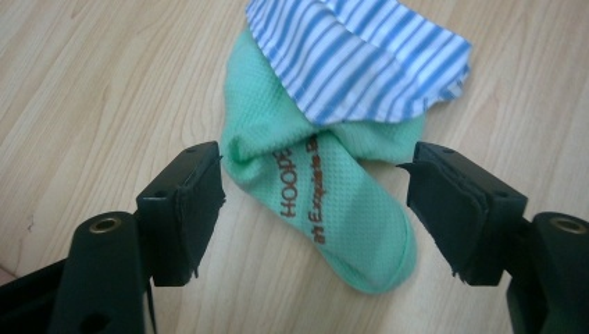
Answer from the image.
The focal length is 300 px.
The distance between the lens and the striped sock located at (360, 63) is 146 millimetres.
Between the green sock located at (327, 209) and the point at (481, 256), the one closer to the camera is the point at (481, 256).
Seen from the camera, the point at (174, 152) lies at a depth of 188 millimetres.
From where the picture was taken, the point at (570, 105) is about 156 millimetres away.
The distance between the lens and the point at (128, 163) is 191 millimetres.
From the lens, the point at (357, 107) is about 142 millimetres away.
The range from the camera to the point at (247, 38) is 180 millimetres.
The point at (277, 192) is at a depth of 149 millimetres.
